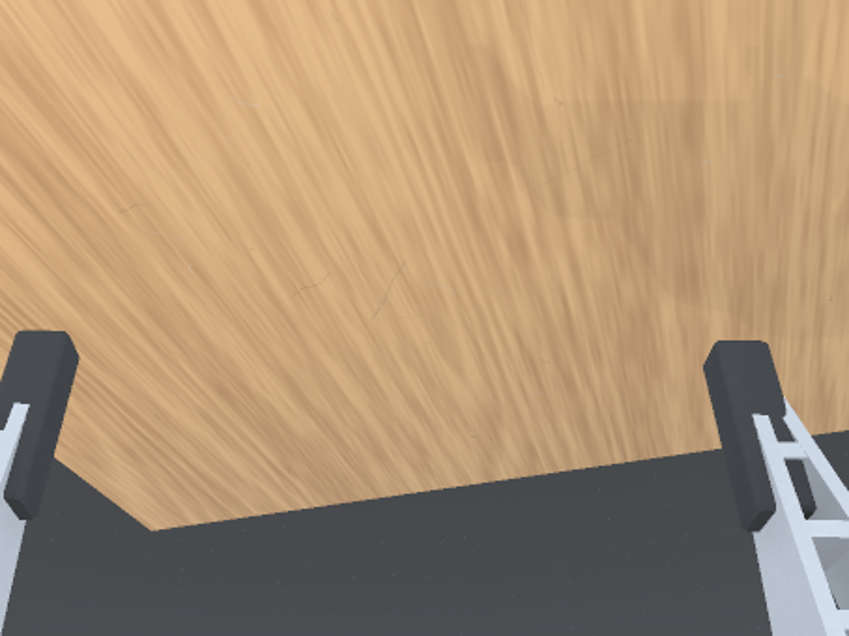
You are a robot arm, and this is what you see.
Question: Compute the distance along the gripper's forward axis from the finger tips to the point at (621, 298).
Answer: Estimated 20.8 centimetres.

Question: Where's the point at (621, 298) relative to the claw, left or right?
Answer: right

